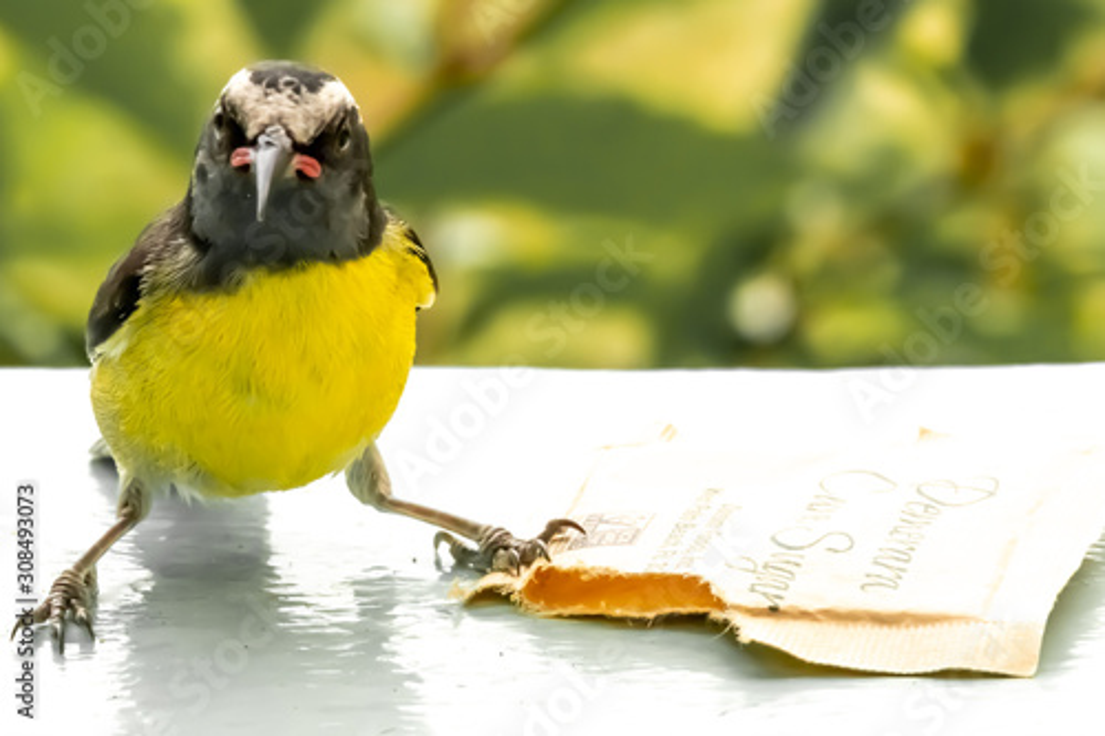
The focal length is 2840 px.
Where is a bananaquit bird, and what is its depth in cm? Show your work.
Position in the image: (264, 328)
Opposite edges: (91, 633), (308, 67)
Size in pixels = √((308 − 91)² + (633 − 67)²) = 606 px
Actual size ≈ 7.4 cm
Distance from the camera = focal length × actual size ÷ size in pixels = 2840 × 7.4 ÷ 606 = 34.7 cm
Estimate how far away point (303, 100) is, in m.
0.34
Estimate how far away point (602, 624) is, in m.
0.34
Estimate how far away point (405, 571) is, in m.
0.36
